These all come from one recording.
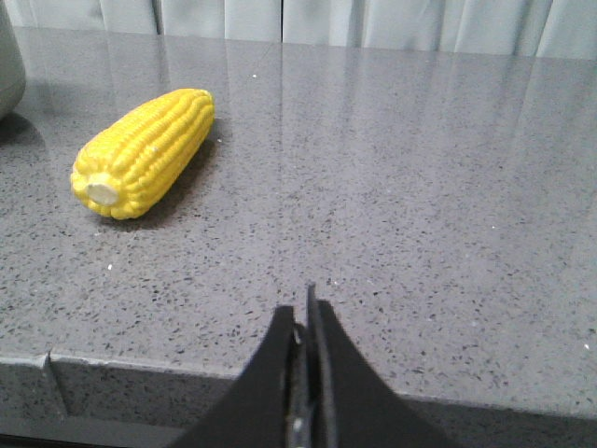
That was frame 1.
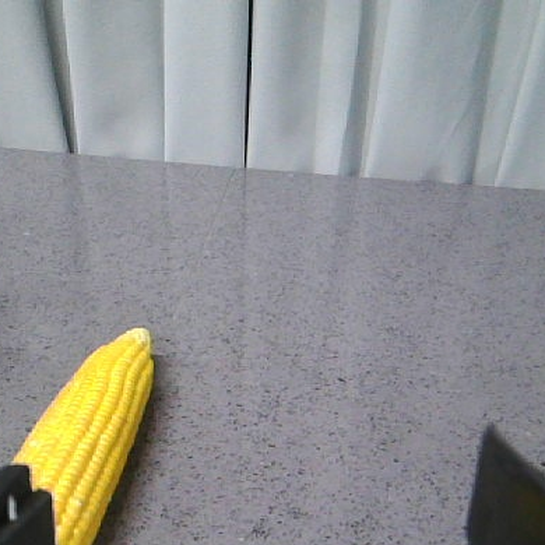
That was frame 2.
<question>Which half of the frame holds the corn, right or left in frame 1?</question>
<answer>left</answer>
